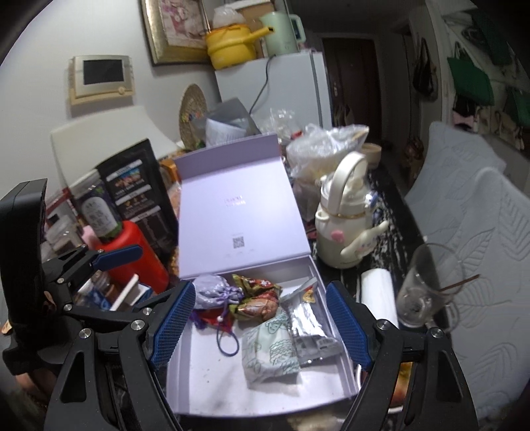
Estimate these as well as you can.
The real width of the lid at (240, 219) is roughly 22.1 cm.
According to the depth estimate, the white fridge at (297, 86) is 73.3 cm from the camera.
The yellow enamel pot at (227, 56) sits 66.5 cm from the camera.
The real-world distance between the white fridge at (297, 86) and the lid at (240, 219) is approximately 73.7 cm.
